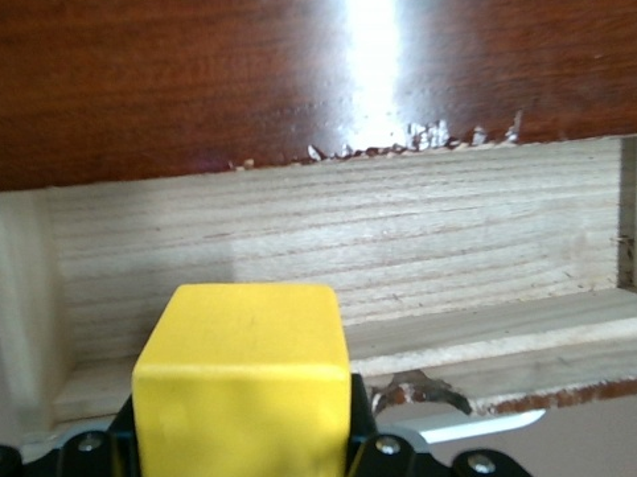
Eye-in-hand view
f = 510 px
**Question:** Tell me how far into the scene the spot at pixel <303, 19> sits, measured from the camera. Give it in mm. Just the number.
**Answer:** 157

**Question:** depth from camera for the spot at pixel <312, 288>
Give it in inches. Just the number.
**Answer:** 6.2

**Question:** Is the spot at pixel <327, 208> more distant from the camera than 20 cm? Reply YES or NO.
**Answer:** YES

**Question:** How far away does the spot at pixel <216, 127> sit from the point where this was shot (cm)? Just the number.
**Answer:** 15.8

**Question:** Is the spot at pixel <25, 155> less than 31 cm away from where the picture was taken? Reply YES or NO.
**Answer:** YES

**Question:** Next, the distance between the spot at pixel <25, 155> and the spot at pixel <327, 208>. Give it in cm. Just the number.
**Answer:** 14.5

